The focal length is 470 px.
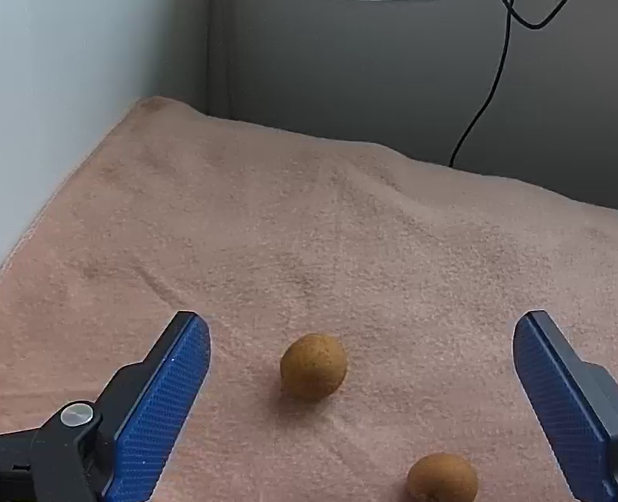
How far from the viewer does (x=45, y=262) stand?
214 millimetres

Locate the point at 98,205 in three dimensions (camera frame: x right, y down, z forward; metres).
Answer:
(-0.119, -0.023, 0.247)

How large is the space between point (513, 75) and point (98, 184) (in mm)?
355

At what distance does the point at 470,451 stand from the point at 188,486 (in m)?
0.117

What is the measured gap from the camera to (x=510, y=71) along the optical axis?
378 millimetres

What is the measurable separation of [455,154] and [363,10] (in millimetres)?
170

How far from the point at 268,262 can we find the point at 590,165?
1.237ft

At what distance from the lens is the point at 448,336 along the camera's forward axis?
226mm

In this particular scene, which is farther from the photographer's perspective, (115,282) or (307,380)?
(115,282)

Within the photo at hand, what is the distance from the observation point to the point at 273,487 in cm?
16.8

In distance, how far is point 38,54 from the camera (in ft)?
0.616

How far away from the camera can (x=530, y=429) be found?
19.3cm

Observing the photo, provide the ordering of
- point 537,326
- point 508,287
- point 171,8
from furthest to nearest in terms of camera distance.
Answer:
point 171,8 > point 508,287 > point 537,326

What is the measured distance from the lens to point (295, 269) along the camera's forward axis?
242 mm

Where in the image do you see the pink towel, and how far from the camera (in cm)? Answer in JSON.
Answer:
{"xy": [372, 232], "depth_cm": 26.4}

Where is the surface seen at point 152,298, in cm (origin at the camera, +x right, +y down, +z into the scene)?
(-7.5, 2.4, 21.8)

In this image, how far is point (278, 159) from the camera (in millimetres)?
295

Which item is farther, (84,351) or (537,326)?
(84,351)
